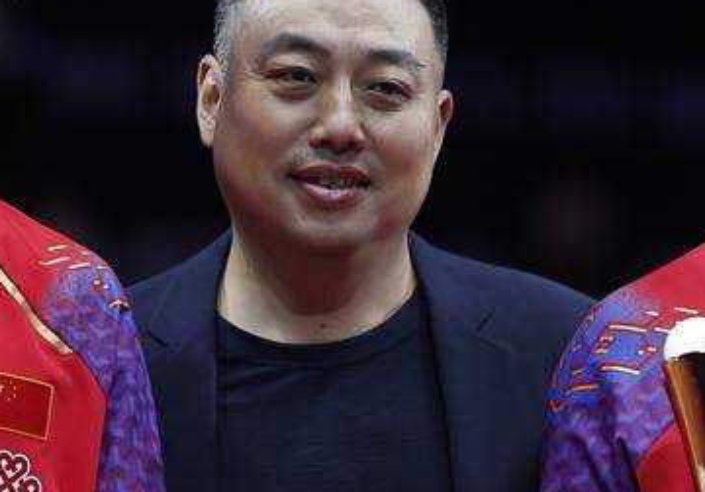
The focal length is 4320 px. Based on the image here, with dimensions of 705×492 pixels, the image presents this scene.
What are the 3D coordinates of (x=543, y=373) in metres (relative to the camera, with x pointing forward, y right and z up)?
(6.25, 0.28, -0.18)

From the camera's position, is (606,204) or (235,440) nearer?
(235,440)

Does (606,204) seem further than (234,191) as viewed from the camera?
Yes

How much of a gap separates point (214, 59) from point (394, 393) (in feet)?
2.03

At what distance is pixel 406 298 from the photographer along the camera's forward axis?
6387 millimetres

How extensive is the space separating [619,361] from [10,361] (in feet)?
3.04

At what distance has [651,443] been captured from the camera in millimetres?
5655

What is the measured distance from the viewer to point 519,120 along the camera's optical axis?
1248cm

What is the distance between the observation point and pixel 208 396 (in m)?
5.99

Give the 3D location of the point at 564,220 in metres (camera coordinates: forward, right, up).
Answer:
(11.81, 0.58, 0.07)

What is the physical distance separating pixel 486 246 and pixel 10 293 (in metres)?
6.77

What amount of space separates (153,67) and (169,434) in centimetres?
616

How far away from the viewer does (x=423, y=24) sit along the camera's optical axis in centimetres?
628

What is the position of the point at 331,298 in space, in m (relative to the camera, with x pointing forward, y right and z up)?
(6.24, -0.03, -0.08)

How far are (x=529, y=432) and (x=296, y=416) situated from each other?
1.09ft

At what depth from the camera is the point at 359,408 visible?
6112 mm

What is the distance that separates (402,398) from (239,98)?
0.49 metres

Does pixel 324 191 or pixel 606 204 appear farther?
pixel 606 204

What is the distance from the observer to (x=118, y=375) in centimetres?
555

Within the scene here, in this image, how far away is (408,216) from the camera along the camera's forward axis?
20.4ft

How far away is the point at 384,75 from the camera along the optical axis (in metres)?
6.13
